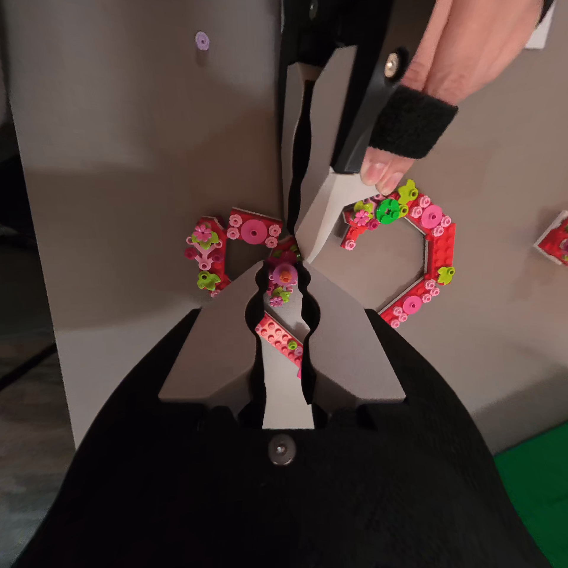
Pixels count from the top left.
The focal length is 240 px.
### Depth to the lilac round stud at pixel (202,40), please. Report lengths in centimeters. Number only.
14

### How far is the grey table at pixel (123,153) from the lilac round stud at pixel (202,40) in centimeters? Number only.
8

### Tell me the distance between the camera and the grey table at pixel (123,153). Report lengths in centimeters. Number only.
15

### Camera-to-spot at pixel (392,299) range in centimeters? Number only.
20

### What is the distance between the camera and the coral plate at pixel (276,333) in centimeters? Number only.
19

